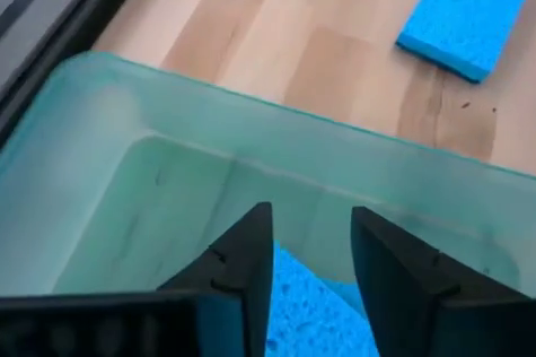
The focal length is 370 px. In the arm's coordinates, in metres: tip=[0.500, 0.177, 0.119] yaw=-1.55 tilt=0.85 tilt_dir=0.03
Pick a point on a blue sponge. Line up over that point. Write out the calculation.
Blue sponge: pixel (307, 303)
Where the gripper would land: (307, 275)
Error right in the picture ≈ 0.000 m
Error up in the picture ≈ -0.012 m
Picture right, in the arm's axes = (cos(yaw), sin(yaw)) = (cos(-1.55), sin(-1.55)) = (0.021, -1.000)
Picture up, in the arm's axes = (-sin(yaw), cos(yaw)) = (1.000, 0.021)
Move = error right * picture right + error up * picture up = 0.000 * (0.021, -1.000) + (-0.012) * (1.000, 0.021) = (-0.012, 0.000) m
Target = tip + move = (0.500, 0.177) + (-0.012, 0.000) = (0.488, 0.177) m
Distance to move = sqrt((-0.012)^2 + 0.000^2) = 0.012 m
Already lined up (within 0.02 m)? 0.012 < 0.02, so yes
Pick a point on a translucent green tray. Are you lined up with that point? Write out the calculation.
Translucent green tray: pixel (201, 176)
Where the gripper would land: (307, 275)
Error right in the picture ≈ -0.059 m
Error up in the picture ≈ 0.055 m
Picture right, in the arm's axes = (cos(yaw), sin(yaw)) = (cos(-1.55), sin(-1.55)) = (0.021, -1.000)
Picture up, in the arm's axes = (-sin(yaw), cos(yaw)) = (1.000, 0.021)
Move = error right * picture right + error up * picture up = -0.059 * (0.021, -1.000) + 0.055 * (1.000, 0.021) = (0.054, 0.060) m
Target = tip + move = (0.500, 0.177) + (0.054, 0.060) = (0.554, 0.237) m
Distance to move = sqrt(0.054^2 + 0.060^2) = 0.081 m
Lined up (within 0.02 m)? 0.081 >= 0.02, so no
